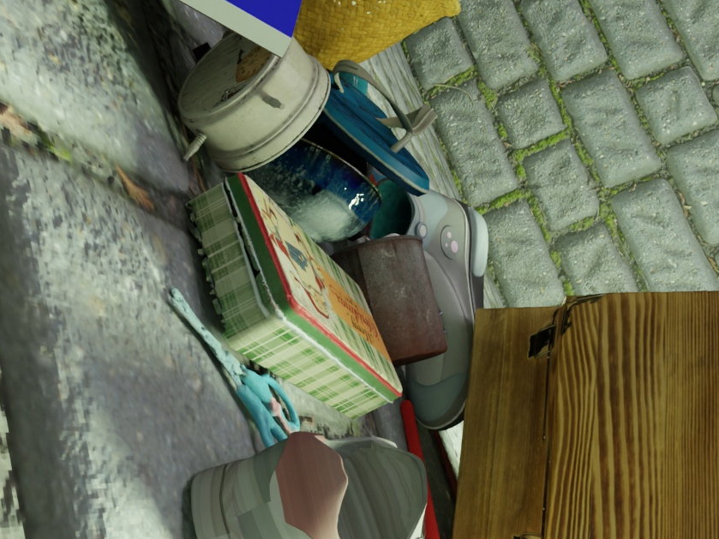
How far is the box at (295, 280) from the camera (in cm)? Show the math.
Opposite edges: (190, 201), (392, 403)
True span across the view ≈ 20.0 cm
Span in pixels = sqrt((392 - 190)^2 + (403 - 201)^2) = 286 px
Focal length ≈ 790 px
Depth = focal length * true span / span in pixels = 790 * 20.0 / 286 = 55.2 cm
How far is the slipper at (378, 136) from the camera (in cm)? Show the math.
Opposite edges: (322, 115), (429, 180)
True span across the view ≈ 11.6 cm
Span in pixels = sqrt((429 - 322)^2 + (180 - 115)^2) = 125 px
Depth = focal length * true span / span in pixels = 790 * 11.6 / 125 = 73.3 cm
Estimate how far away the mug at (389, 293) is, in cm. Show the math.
Opposite edges: (372, 239), (406, 364)
True span across the view ≈ 11.8 cm
Span in pixels = sqrt((406 - 372)^2 + (364 - 239)^2) = 130 px
Depth = focal length * true span / span in pixels = 790 * 11.8 / 130 = 71.7 cm
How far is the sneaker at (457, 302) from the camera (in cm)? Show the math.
Opposite edges: (441, 193), (421, 424)
True span across the view ≈ 23.9 cm
Span in pixels = sqrt((441 - 421)^2 + (424 - 193)^2) = 232 px
Depth = focal length * true span / span in pixels = 790 * 23.9 / 232 = 81.4 cm
